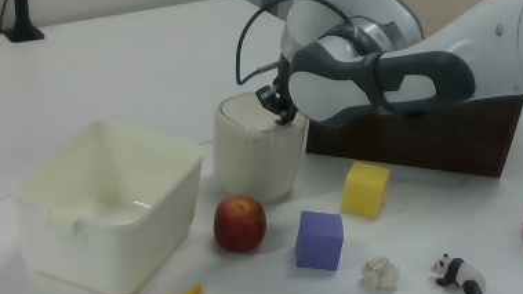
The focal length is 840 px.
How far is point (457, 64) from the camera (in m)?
0.817
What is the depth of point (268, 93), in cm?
119.4
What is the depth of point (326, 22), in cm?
101.8
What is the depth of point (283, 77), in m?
1.164
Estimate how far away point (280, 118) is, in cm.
127.7
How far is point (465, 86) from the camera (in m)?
0.825
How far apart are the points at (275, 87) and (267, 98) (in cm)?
1.9
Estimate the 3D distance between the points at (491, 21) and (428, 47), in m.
0.068
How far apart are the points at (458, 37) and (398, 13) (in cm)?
18.1
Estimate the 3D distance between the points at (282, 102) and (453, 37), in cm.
44.9
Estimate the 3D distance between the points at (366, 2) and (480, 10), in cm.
18.5
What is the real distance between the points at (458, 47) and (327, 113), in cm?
19.4
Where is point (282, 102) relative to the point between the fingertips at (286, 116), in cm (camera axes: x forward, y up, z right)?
-5.3, 1.5, -0.8
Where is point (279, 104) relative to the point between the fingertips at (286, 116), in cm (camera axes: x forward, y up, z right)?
-5.7, 1.2, -1.2
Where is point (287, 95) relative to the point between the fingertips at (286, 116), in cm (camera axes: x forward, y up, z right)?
-8.9, 2.1, -0.1
